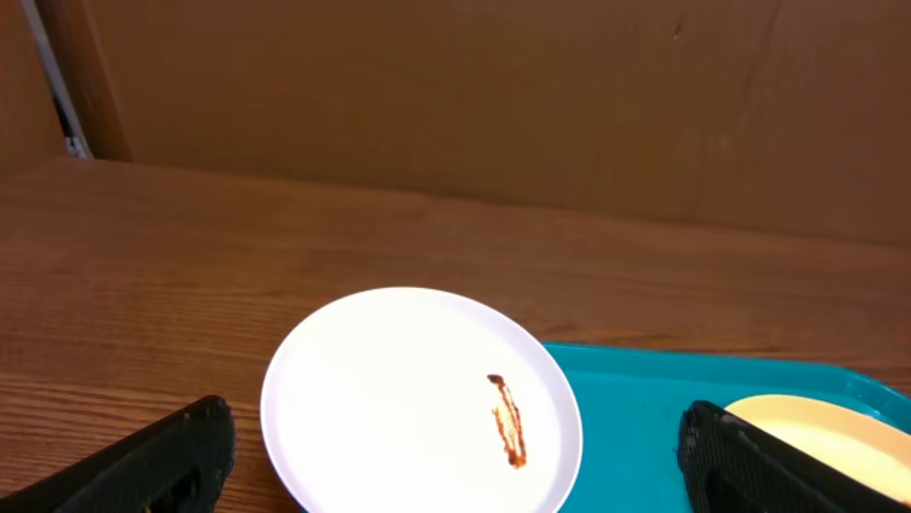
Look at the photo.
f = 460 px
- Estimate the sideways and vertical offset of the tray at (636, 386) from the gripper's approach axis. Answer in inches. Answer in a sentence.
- To line the gripper up with the tray at (636, 386) in its own frame, it should move 5 inches right and 6 inches down.
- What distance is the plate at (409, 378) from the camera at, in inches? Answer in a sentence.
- In this image, the depth of the plate at (409, 378) is roughly 12 inches.
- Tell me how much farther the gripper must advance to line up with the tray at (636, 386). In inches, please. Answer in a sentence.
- To be level with the tray, the gripper must still advance 8 inches.
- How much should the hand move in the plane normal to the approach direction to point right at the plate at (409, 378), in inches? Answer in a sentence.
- In the end effector's frame, pointing the fingers straight at the plate at (409, 378) calls for a shift of 1 inch left and 5 inches down.
